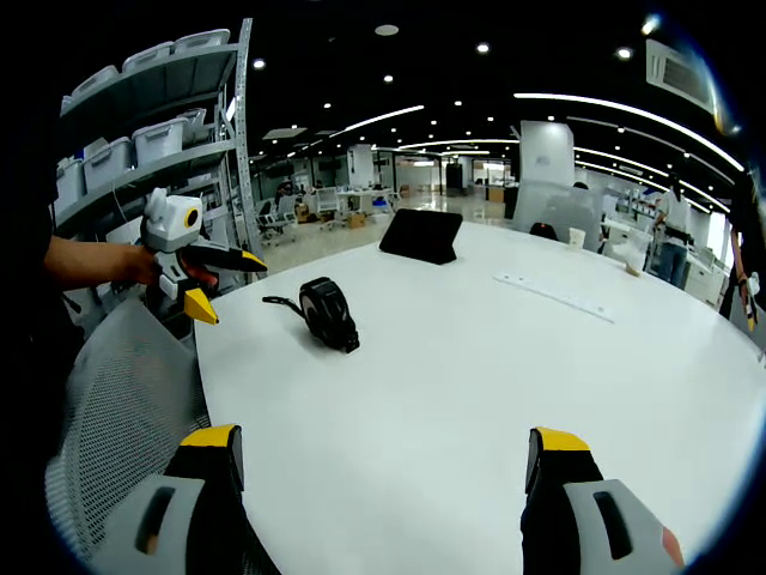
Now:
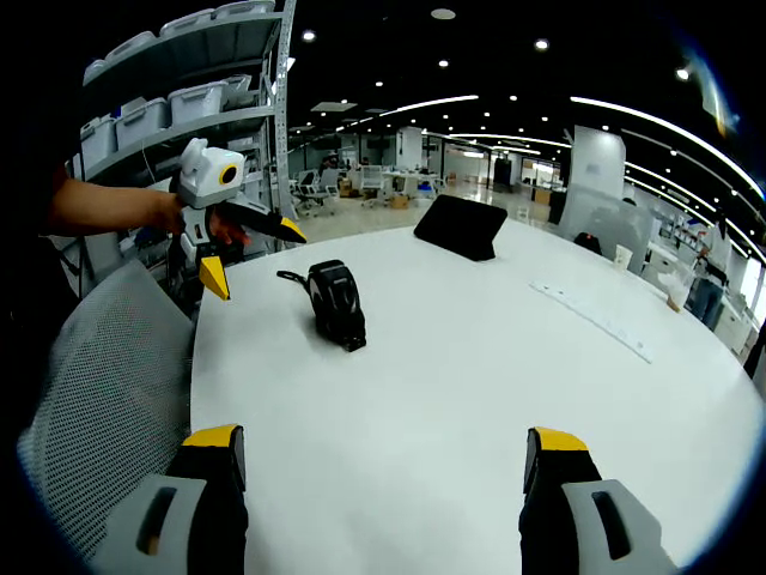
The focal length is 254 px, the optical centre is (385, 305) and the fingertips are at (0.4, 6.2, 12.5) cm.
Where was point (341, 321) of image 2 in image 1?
[336, 328]
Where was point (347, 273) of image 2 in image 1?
[335, 287]
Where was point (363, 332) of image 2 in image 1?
[356, 335]
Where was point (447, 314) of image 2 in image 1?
[423, 312]
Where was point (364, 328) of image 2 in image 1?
[356, 332]
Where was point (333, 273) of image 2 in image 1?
[323, 288]
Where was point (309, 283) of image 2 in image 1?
[300, 301]
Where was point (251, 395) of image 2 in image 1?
[257, 409]
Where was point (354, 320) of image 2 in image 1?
[347, 326]
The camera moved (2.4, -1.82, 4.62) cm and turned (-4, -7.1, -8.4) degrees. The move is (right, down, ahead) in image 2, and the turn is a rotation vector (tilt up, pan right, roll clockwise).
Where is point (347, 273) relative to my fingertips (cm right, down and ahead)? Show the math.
Match in image 1: (335, 287)
Lens distortion: small
Without the rotation = (335, 287) rotated by (4, 7.1, 8.4) degrees = (371, 265)
Disparity in x = 371 − 347 = 24 px
Pixels from centre = 371 − 385 = -14 px
Depth = (focal length × move right − pixels from centre × move ahead) ÷ disparity = (254 × 2.4 − (-14) × 4.62) ÷ 24 = (609.6 − (-64.68)) ÷ 24 = 674.28 ÷ 24 = 28.1 cm
Right of the camera = (x − centre x) × depth ÷ focal length = (347 − 385) × 28.1 ÷ 254 = -4.2 cm
Down from the camera = (y − centre y) × depth ÷ focal length = (273 − 305) × 28.1 ÷ 254 = -3.5 cm
Offset = (right, down, depth) − fingertips = (-4.2, -3.5, 28.1) − (0.4, 6.2, 12.5) = (-4.6, -9.7, 15.6) cm
Between the fingers? no
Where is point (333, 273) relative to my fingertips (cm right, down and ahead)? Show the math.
Match in image 1: (323, 288)
Lens distortion: small
Without the rotation = (323, 288) rotated by (4, 7.1, 8.4) degrees = (359, 264)
Disparity in x = 359 − 333 = 26 px
Pixels from centre = 359 − 385 = -26 px
Depth = (focal length × move right − pixels from centre × move ahead) ÷ disparity = (254 × 2.4 − (-26) × 4.62) ÷ 26 = (609.6 − (-120.12)) ÷ 26 = 729.72 ÷ 26 = 28.1 cm
Right of the camera ≈ -5.9 cm
Down from the camera ≈ -3.6 cm
Offset = (right, down, depth) − fingertips = (-5.9, -3.6, 28.1) − (0.4, 6.2, 12.5) = (-6.3, -9.8, 15.6) cm
Between the fingers? no
